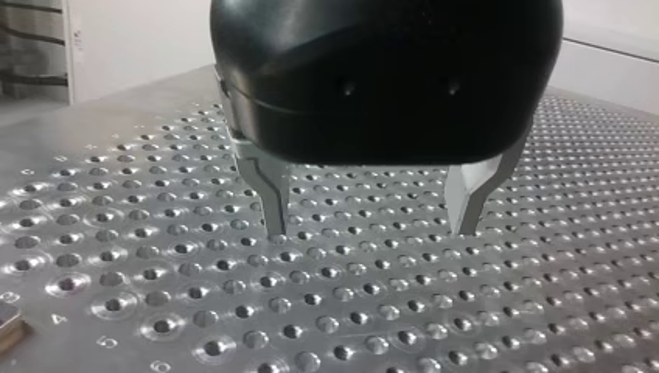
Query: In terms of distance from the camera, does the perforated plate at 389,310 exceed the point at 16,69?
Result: no
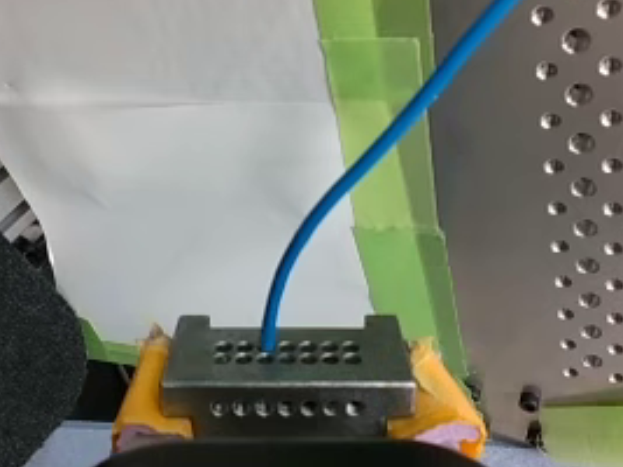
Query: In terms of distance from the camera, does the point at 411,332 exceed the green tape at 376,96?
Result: yes
